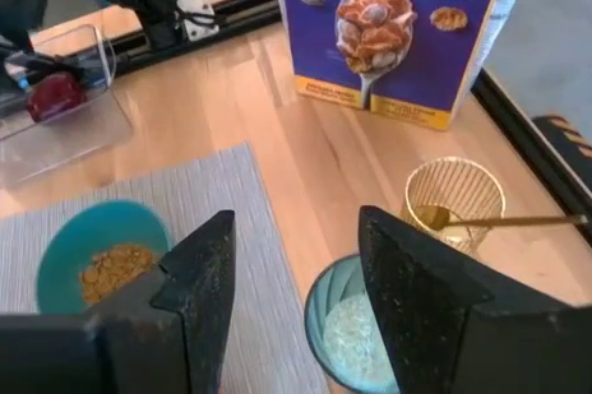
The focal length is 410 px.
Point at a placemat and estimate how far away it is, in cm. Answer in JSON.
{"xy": [214, 184], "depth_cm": 53.1}
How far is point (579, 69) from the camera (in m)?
1.51
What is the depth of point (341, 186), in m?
0.50
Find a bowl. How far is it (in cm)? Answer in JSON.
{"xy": [118, 222], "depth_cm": 47.8}
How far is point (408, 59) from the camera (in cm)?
44.7
